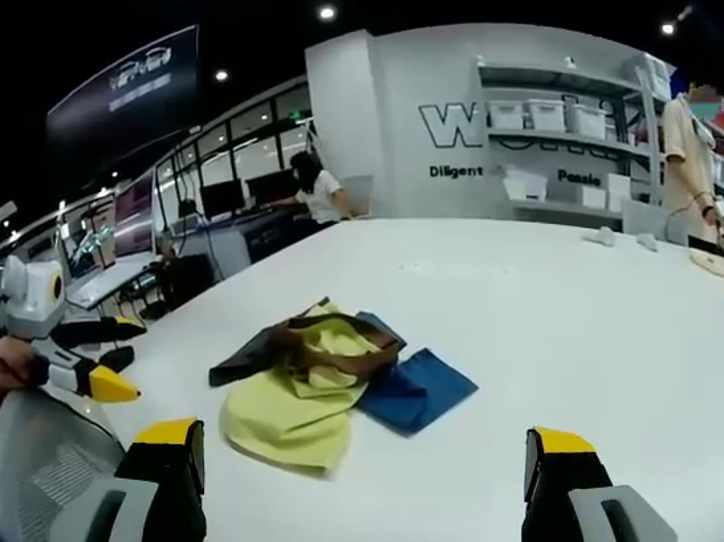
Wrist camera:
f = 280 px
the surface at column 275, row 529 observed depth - 135 mm
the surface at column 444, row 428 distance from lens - 219 mm
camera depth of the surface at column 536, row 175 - 1913 mm
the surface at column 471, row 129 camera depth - 2279 mm
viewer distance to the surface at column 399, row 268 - 627 mm
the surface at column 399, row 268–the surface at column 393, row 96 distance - 2542 mm
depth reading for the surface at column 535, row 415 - 206 mm
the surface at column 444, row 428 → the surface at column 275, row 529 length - 174 mm
